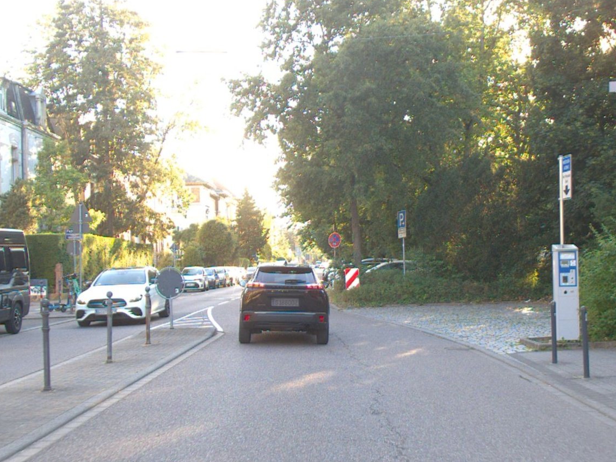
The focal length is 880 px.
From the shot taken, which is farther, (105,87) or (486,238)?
(105,87)

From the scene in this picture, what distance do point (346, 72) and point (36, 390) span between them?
22.8m

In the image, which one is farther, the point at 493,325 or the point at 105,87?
the point at 105,87

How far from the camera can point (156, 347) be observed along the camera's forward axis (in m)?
16.0

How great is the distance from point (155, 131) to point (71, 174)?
31.3ft

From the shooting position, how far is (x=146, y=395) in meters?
10.2

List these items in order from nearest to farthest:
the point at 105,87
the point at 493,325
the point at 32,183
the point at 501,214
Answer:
the point at 493,325 → the point at 501,214 → the point at 32,183 → the point at 105,87

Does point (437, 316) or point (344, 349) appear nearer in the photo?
point (344, 349)

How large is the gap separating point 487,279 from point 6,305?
716 inches

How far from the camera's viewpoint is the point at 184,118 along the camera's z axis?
69754 mm

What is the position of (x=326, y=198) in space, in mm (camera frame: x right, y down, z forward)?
(734, -1214, 34745)

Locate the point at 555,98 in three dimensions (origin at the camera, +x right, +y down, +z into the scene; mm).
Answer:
(8239, -4202, 29043)

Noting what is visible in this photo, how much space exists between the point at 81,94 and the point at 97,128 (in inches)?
93.5

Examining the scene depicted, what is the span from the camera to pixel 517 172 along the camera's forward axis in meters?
30.7

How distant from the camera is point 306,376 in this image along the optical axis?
12031 mm

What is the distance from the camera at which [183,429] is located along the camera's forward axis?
813cm

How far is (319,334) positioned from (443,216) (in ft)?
51.9

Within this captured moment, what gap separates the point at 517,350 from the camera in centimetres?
1541

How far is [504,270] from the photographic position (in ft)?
105

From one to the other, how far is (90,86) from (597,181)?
138ft

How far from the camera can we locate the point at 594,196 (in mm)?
24775

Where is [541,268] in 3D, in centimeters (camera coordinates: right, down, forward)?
(925, 141, 3434)

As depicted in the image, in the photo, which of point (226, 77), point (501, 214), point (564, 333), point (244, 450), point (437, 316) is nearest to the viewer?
point (244, 450)
